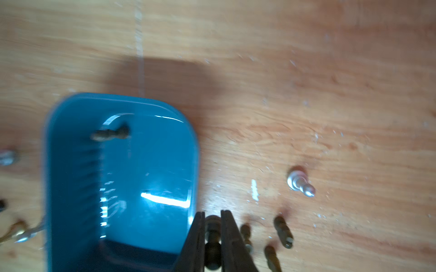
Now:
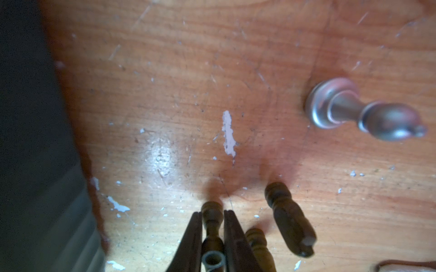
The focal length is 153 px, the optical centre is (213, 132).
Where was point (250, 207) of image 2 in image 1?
[266, 230]
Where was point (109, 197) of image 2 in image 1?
hidden
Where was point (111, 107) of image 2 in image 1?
[208, 176]
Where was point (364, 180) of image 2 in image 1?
[327, 220]
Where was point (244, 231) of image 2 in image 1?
[263, 247]
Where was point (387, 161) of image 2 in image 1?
[336, 210]
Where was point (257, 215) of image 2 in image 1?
[270, 236]
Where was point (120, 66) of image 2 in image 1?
[215, 162]
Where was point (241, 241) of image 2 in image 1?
on the gripper
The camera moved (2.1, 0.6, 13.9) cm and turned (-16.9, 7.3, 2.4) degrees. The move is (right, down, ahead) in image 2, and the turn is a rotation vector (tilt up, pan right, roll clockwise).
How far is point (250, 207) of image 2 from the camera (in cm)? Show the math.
Same point in image 1: (266, 230)
Lens distortion: small, but non-square pixels can throw off triangulation
Depth by eye ≈ 11.3 cm
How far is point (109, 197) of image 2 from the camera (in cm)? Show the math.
Same point in image 1: hidden, so can't triangulate
Depth by eye ≈ 10.4 cm
